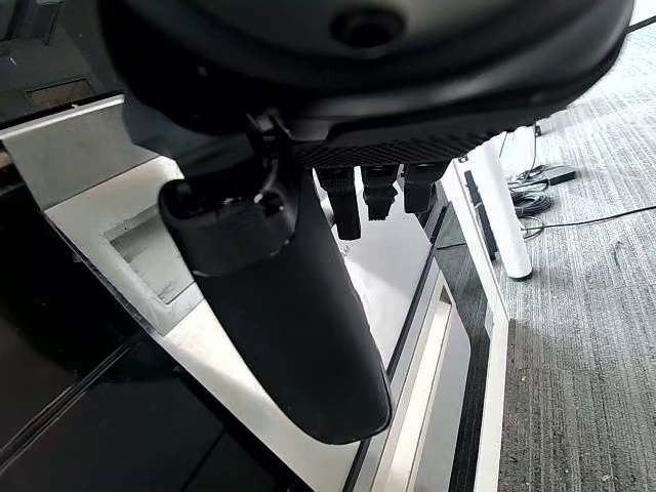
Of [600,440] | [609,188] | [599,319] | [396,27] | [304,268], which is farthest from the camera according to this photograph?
[609,188]

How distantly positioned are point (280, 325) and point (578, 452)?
0.659 m

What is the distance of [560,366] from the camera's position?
60.4 cm

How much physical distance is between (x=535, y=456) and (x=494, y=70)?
66.5cm

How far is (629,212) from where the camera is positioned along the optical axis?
830 mm

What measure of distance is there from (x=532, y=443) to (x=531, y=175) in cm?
107.6

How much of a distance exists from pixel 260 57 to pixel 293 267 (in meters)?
0.035

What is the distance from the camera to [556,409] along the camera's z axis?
0.547m

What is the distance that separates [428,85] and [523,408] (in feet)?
2.320

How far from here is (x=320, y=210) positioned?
0.067 meters

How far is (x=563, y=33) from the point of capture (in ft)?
0.132

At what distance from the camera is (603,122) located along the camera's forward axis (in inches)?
51.05

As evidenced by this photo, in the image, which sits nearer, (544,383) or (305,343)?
(305,343)

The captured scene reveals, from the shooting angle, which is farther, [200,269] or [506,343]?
[506,343]

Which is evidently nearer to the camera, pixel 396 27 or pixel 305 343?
pixel 396 27

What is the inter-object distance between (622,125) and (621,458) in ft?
4.362

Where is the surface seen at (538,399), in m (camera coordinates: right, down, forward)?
(0.396, 0.267, 0.572)

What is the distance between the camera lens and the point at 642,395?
0.497m

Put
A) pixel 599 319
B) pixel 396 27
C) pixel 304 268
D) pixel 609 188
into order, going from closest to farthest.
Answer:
pixel 396 27 → pixel 304 268 → pixel 599 319 → pixel 609 188

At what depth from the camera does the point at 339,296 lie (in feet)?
0.229

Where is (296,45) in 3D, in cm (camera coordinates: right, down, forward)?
(-0.4, -2.8, 4.1)

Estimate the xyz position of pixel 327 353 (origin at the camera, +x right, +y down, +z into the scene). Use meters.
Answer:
(0.000, 0.022, 0.069)

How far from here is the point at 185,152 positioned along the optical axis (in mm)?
53
